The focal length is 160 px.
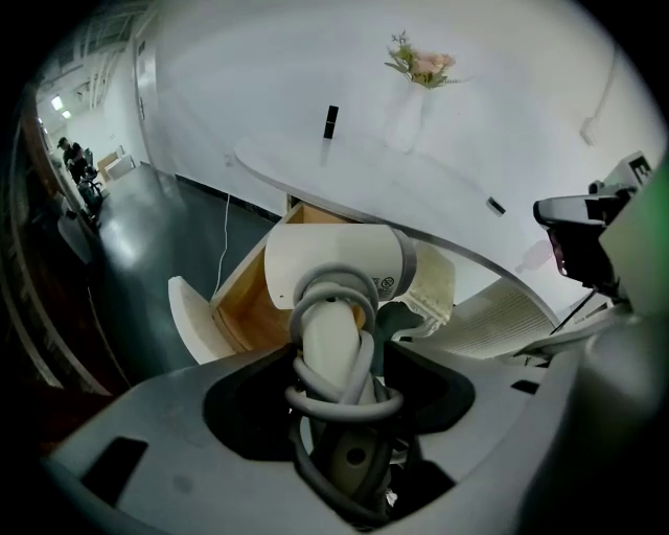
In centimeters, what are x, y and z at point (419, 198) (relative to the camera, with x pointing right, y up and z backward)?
(11.8, 9.9, -20.3)

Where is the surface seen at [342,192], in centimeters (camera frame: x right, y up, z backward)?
(0.5, 7.7, -15.6)

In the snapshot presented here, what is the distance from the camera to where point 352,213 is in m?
0.148

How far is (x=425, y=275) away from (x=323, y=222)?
475mm

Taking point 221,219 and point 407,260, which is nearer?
point 407,260

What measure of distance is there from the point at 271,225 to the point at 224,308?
105.1 centimetres

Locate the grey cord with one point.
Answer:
(340, 393)

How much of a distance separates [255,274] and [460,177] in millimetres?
779

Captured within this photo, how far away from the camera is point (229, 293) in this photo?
199mm

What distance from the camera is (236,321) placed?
241 millimetres

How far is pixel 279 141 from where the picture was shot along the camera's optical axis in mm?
229

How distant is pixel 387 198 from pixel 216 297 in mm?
255

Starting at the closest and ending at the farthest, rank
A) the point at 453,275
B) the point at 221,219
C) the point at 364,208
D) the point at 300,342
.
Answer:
the point at 300,342
the point at 364,208
the point at 453,275
the point at 221,219

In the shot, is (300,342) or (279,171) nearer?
(300,342)

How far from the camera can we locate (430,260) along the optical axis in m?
0.658

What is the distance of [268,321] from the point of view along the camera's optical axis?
27.5cm

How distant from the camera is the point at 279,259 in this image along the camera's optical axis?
0.096 m

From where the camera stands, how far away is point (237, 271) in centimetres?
21.5
